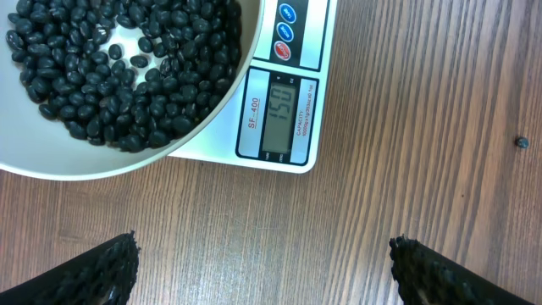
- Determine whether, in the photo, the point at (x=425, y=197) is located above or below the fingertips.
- above
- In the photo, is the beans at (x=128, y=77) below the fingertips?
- nope
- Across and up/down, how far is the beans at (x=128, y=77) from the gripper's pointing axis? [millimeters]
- 90mm left, 39mm up
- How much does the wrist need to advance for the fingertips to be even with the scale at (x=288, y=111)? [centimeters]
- about 12.8cm
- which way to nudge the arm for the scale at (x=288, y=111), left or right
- right
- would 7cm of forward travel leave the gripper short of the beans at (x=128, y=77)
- yep
